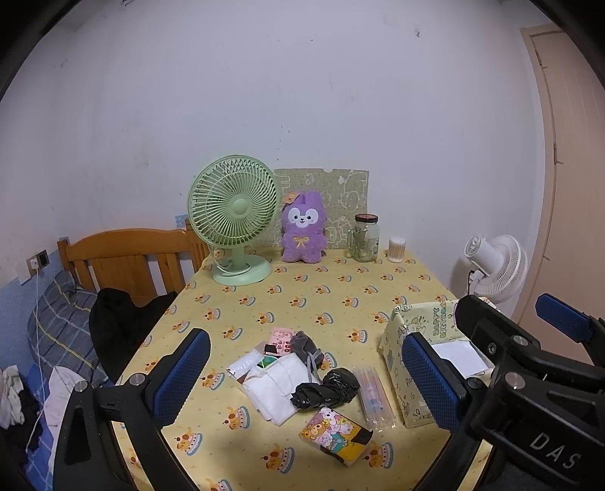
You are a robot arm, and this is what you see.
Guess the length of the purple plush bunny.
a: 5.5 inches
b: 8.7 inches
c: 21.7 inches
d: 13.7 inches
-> b
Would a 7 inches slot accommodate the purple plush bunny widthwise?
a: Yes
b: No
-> a
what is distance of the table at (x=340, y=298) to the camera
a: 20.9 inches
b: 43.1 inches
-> a
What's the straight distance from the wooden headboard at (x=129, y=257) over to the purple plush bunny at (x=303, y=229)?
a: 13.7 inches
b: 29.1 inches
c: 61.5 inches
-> b
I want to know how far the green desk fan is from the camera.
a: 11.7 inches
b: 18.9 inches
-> b
